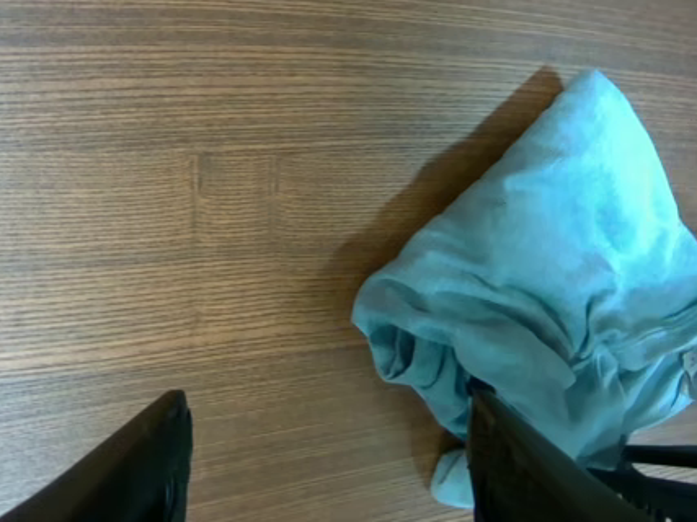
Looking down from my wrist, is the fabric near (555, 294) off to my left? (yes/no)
No.

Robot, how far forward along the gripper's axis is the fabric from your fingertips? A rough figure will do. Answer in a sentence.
The fabric lies ahead of the gripper tips, along the gripper axis, by 0.17 m.

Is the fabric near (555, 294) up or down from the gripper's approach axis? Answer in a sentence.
To aim directly at the fabric near (555, 294), the end effector must shift, in its own frame, down.

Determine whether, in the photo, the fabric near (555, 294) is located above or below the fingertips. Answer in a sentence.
The fabric near (555, 294) appears above the fingertips in the photo.

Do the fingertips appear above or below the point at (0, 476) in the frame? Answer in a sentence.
The fingertips appear above the point at (0, 476) in the frame.

